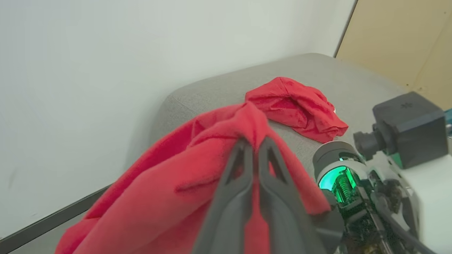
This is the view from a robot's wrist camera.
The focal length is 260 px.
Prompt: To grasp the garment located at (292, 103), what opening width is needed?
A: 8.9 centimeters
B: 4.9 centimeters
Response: A

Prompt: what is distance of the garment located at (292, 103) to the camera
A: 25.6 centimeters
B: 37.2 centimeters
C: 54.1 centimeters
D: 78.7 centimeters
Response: C

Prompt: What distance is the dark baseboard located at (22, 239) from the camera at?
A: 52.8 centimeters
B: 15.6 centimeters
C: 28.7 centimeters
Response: A

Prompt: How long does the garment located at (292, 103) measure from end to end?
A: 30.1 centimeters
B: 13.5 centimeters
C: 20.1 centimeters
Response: C

